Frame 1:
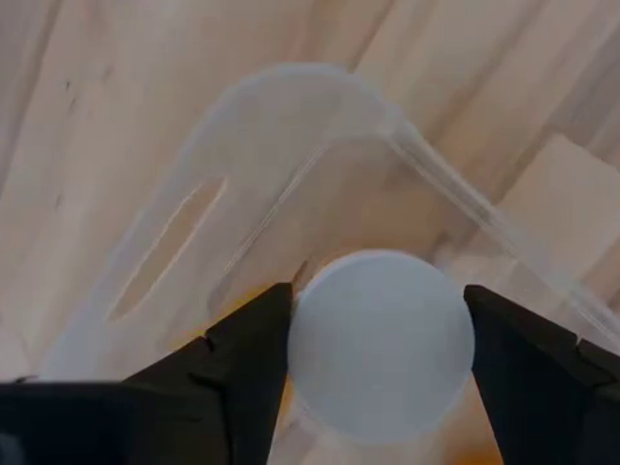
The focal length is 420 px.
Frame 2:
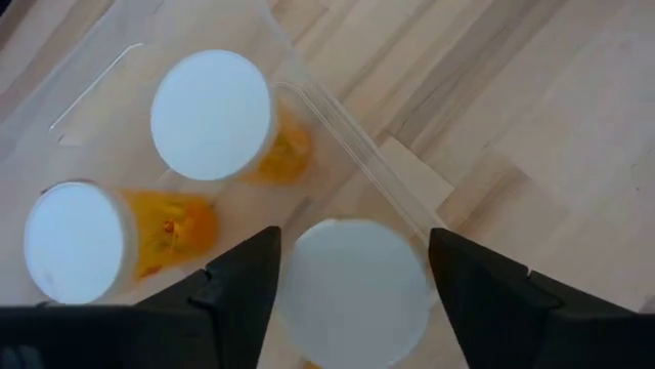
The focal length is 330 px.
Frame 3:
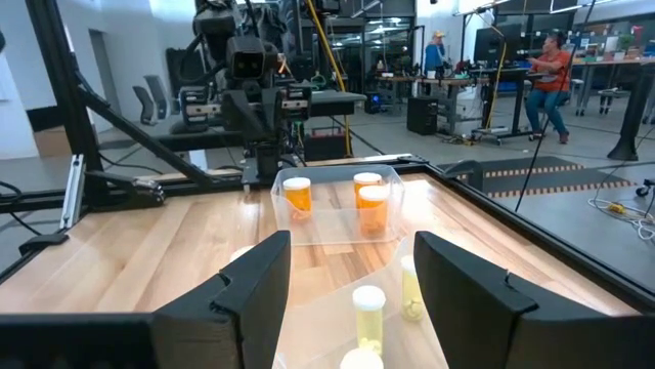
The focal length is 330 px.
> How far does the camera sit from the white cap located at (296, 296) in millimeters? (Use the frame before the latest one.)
roughly 91 millimeters
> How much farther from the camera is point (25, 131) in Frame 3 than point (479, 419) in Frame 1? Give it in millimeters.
3861 millimeters
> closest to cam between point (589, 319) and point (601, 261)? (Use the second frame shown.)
point (589, 319)
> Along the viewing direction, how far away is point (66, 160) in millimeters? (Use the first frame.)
roughly 180 millimeters
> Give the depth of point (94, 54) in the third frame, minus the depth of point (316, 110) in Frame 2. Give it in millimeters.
4451 millimeters
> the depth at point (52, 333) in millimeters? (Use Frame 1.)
roughly 205 millimeters
